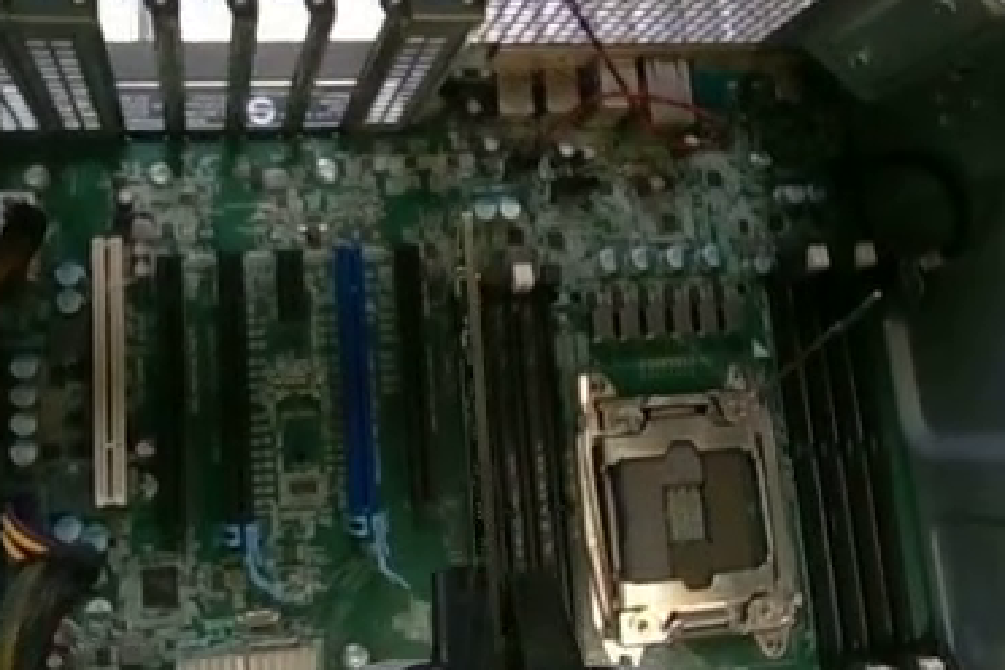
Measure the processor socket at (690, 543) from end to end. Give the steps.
Actual span ≈ 8.2 cm
Edges: (690, 395), (690, 636)
Apparent span = 636 - 395 = 241 px
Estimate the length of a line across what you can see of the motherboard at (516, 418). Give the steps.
Actual span ≈ 29.3 cm
Edges: (7, 469), (829, 388)
Apparent span = √((829 - 7)² + (469 - 388)²) = 826 px
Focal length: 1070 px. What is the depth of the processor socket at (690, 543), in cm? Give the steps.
Distance = focal length · actual span / apparent span = 1070 · 8.2 / 241 = 36.4 cm
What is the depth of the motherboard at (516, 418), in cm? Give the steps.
Distance = focal length · actual span / apparent span = 1070 · 29.3 / 826 = 38.0 cm
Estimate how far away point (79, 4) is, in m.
0.268
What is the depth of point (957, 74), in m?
0.342
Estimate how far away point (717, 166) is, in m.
0.413
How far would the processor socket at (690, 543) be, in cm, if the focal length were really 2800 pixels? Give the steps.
Distance = focal length · actual span / apparent span = 2800 · 8.2 / 241 = 95.3 cm
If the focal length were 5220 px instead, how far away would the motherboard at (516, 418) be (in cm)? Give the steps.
Distance = focal length · actual span / apparent span = 5220 · 29.3 / 826 = 185.2 cm
